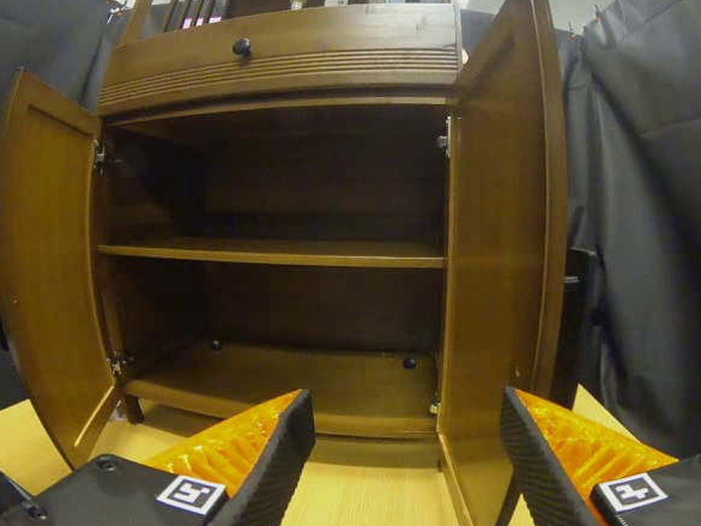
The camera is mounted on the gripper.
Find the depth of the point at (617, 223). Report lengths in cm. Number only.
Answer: 92
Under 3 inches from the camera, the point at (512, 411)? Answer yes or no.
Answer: no
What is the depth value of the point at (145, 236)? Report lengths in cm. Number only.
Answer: 60
